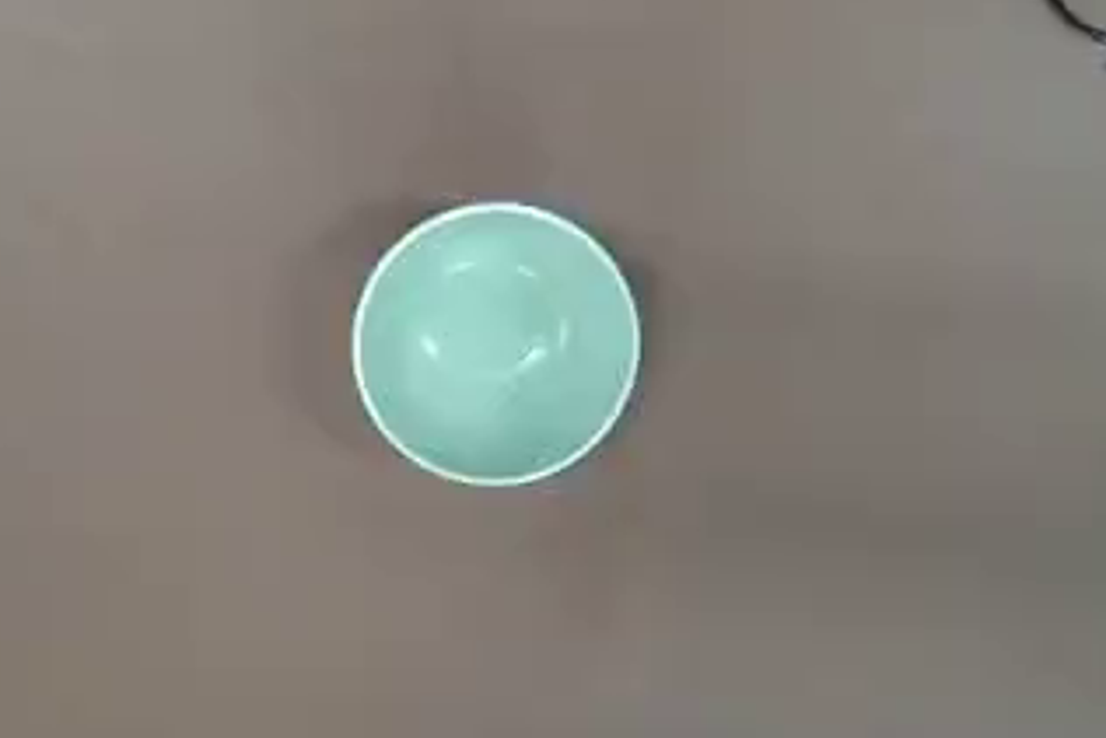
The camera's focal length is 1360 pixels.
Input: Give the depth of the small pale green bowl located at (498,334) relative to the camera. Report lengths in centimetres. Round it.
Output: Around 61 centimetres.
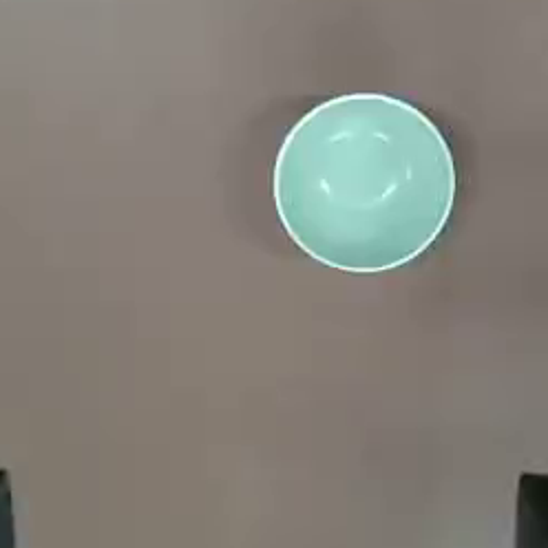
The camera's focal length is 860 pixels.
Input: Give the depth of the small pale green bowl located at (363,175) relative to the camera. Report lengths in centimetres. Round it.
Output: Around 61 centimetres.
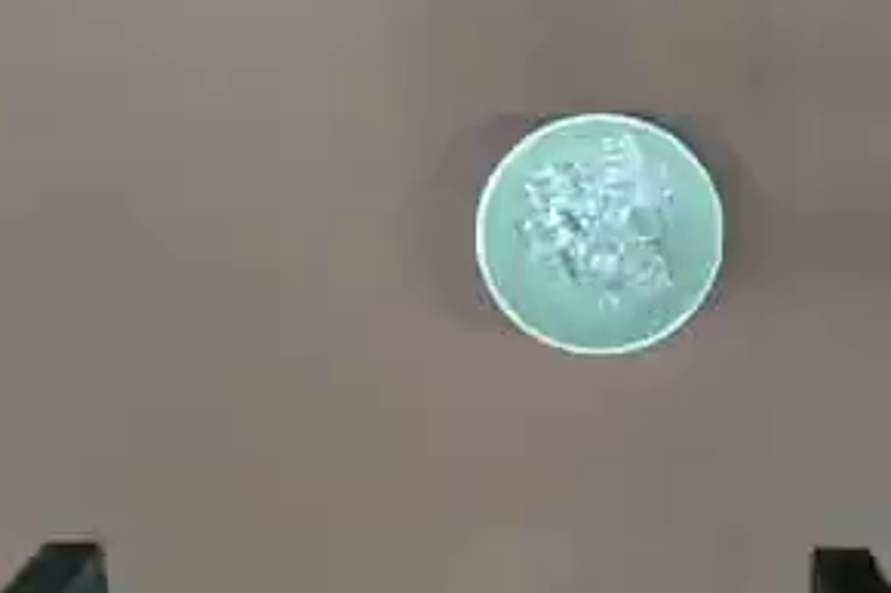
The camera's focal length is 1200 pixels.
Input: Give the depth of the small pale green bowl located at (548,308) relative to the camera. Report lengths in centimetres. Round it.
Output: Around 61 centimetres.
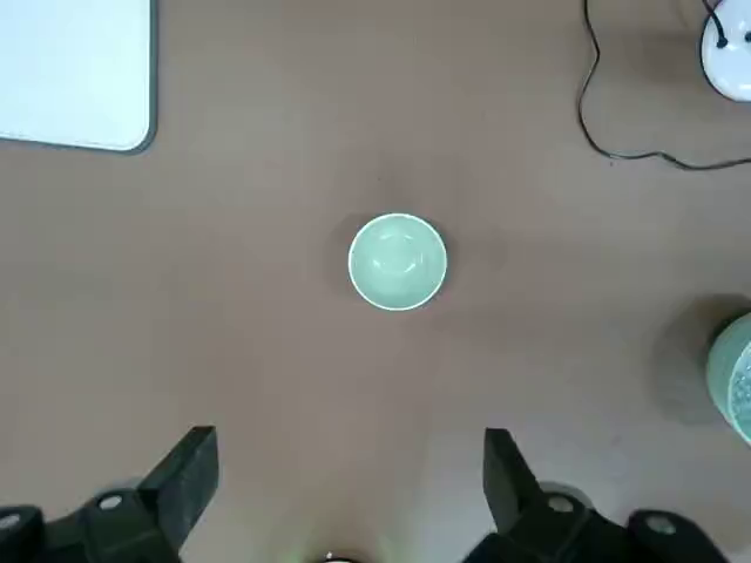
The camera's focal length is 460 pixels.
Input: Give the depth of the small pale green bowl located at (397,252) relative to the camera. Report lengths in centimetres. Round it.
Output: Around 60 centimetres.
